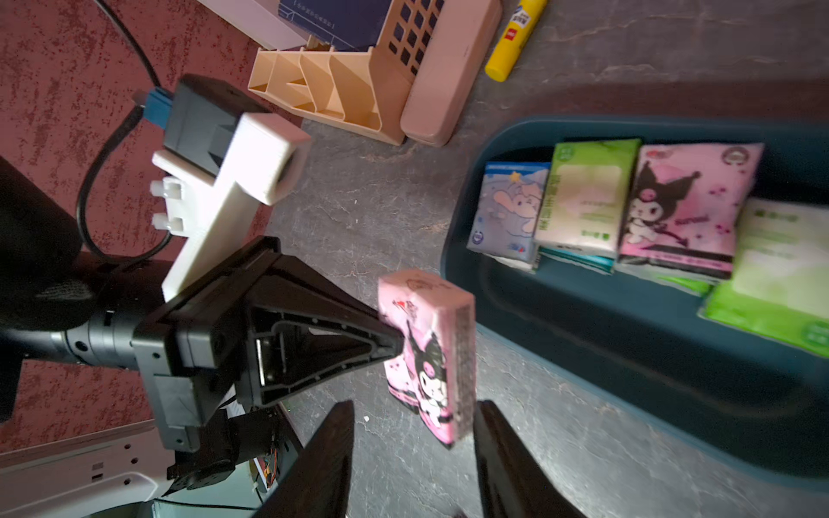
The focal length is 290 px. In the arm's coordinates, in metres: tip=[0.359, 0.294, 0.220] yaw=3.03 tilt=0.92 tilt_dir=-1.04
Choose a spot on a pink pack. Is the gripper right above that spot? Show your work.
Pink pack: at (430, 376)
Spot straight below the gripper: (555, 361)
Gap right in the image ≈ -0.018 m
Gap up in the image ≈ 0.006 m (measured parallel to the ground, though from here the point appears below the landing spot)
Image right, in the arm's axes = (cos(yaw), sin(yaw)) = (cos(3.03), sin(3.03)) = (-0.994, 0.111)
Image up, in the arm's axes = (-sin(yaw), cos(yaw)) = (-0.111, -0.994)
Move = gap right × image right + gap up × image up = -0.018 × (-0.994, 0.111) + 0.006 × (-0.111, -0.994) = (0.017, -0.008) m
Target = tip + move = (0.359, 0.294) + (0.017, -0.008) = (0.376, 0.286) m
Distance to move = √(0.017² + (-0.008)²) = 0.019 m
Lined up (within 0.02 m)? 0.019 < 0.02, so yes
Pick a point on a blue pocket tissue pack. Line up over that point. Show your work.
Blue pocket tissue pack: at (514, 180)
Spot straight below the gripper: (555, 361)
Gap right in the image ≈ -0.004 m
Gap up in the image ≈ 0.135 m
Image right, in the arm's axes = (cos(yaw), sin(yaw)) = (cos(3.03), sin(3.03)) = (-0.994, 0.111)
Image up, in the arm's axes = (-sin(yaw), cos(yaw)) = (-0.111, -0.994)
Move = gap right × image right + gap up × image up = -0.004 × (-0.994, 0.111) + 0.135 × (-0.111, -0.994) = (-0.011, -0.135) m
Target = tip + move = (0.359, 0.294) + (-0.011, -0.135) = (0.348, 0.159) m
Distance to move = √((-0.011)² + (-0.135)²) = 0.135 m
Lined up before the move (within 0.02 m)? 0.135 ≥ 0.02, so no
